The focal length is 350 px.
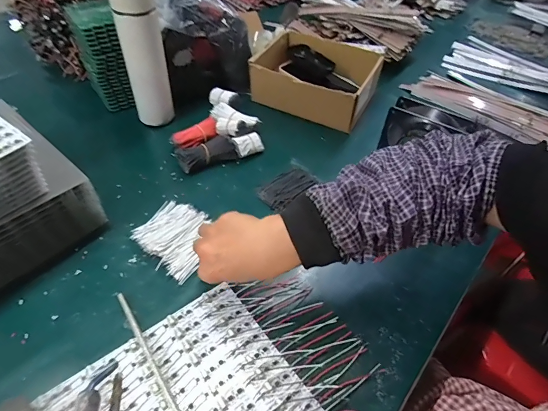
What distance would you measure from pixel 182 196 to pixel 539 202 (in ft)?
1.45

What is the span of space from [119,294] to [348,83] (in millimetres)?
571

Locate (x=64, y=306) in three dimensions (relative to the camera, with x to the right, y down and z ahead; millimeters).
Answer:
(-250, 120, 417)

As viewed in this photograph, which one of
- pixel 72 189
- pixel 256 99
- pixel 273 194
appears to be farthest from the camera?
pixel 256 99

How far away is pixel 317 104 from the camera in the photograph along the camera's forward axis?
0.65 m

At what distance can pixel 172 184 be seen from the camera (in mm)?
562

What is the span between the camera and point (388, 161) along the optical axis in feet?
1.17

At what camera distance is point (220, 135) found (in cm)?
60.1

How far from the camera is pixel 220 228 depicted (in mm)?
367

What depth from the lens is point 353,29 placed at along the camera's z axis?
86.5cm

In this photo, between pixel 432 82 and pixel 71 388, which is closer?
pixel 71 388

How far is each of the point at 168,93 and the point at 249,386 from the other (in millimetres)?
497

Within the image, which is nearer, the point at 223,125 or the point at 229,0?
the point at 223,125

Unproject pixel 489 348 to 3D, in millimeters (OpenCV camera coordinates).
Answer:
(391, 260, 637)

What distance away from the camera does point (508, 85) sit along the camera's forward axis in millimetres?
797

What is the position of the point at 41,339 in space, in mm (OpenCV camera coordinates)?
(-258, 149, 389)

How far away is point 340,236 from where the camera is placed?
315 millimetres

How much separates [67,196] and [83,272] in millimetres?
99

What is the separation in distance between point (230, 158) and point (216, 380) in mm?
349

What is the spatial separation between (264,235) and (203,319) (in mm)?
149

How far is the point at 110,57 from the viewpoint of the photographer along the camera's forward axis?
0.61 meters

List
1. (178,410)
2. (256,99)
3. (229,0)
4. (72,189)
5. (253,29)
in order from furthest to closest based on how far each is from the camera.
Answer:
(229,0) → (253,29) → (256,99) → (72,189) → (178,410)

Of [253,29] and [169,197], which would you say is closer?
[169,197]
